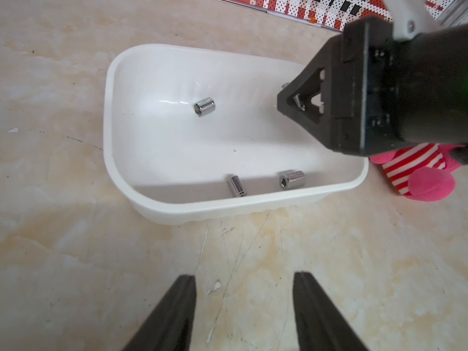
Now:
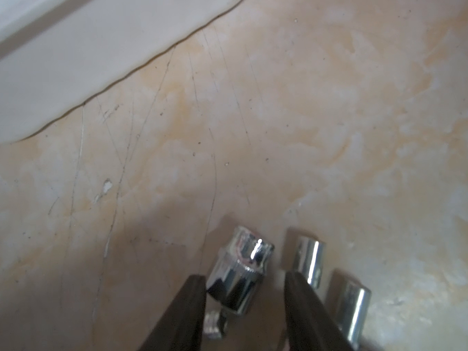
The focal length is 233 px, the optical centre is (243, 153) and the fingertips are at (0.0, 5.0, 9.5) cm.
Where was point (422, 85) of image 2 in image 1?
[390, 293]
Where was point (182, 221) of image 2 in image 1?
[264, 332]
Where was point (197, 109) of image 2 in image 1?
[281, 254]
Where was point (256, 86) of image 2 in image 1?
[314, 254]
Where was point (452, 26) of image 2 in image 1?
[403, 266]
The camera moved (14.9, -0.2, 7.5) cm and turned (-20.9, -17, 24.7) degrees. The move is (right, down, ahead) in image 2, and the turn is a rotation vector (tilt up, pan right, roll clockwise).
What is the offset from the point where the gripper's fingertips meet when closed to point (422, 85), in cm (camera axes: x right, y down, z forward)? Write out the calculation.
In image 1: (390, 293)
Lens distortion: small
Corrected for the turn = (390, 293) rotated by (20.9, 17, -24.7) degrees = (527, 121)
Parallax in x = 527 - 422 = 105 px
Pixels from centre = 527 - 243 = 284 px
Depth = (focal length * move right - pixels from centre * move ahead) / parallax = (233 * 14.9 - 284 * 7.5) / 105 = (3471.7 - 2130) / 105 = 1341.7 / 105 = 12.8 cm
Right of the camera: about 9.9 cm
Down from the camera: about -3.5 cm
From the fingertips = (right, down, depth) - fingertips = (9.9, -3.5, 12.8) - (0.0, 5.0, 9.5) = (9.9, -8.5, 3.3) cm
Between the fingers? no
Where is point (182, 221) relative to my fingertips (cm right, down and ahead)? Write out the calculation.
In image 1: (264, 332)
Lens distortion: small
Corrected for the turn = (264, 332) rotated by (20.9, 17, -24.7) degrees = (379, 200)
Parallax in x = 379 - 182 = 197 px
Pixels from centre = 379 - 243 = 136 px
Depth = (focal length * move right - pixels from centre * move ahead) / parallax = (233 * 14.9 - 136 * 7.5) / 197 = (3471.7 - 1020) / 197 = 2451.7 / 197 = 12.4 cm
Right of the camera: about -3.3 cm
Down from the camera: about 3.4 cm
From the fingertips = (right, down, depth) - fingertips = (-3.3, 3.4, 12.4) - (0.0, 5.0, 9.5) = (-3.3, -1.6, 2.9) cm
Between the fingers? no
